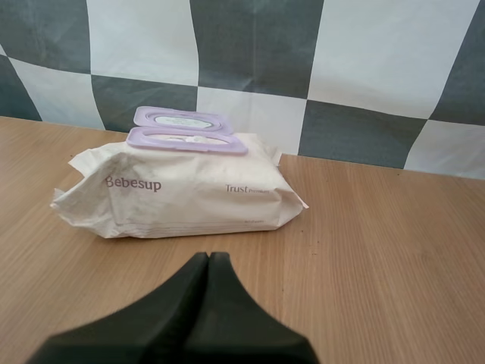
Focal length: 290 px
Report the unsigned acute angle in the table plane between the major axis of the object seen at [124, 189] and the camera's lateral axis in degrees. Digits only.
9
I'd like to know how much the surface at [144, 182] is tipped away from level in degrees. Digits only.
69
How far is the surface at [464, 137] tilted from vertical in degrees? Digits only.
9
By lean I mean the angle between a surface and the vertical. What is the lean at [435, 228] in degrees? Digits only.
90
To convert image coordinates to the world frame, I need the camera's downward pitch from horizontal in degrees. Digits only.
35
